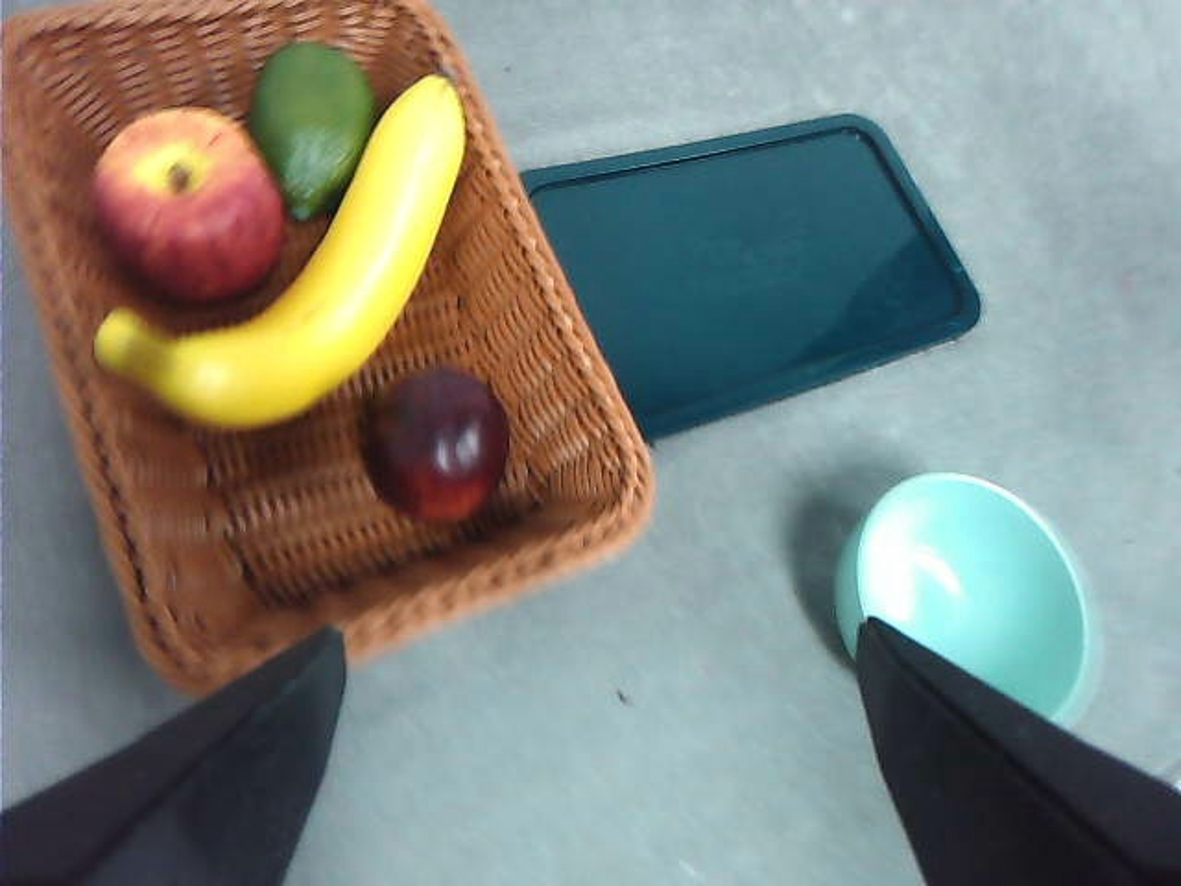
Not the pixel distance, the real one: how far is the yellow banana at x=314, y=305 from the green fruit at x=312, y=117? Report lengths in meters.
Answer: 0.086m
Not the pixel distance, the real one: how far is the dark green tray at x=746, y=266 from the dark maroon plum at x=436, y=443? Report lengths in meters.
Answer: 0.237m
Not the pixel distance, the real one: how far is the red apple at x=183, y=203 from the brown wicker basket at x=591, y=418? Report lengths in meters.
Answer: 0.177m
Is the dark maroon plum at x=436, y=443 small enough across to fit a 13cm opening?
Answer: Yes
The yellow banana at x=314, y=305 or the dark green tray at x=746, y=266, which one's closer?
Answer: The yellow banana
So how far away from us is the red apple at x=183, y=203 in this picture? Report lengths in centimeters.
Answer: 31.6cm
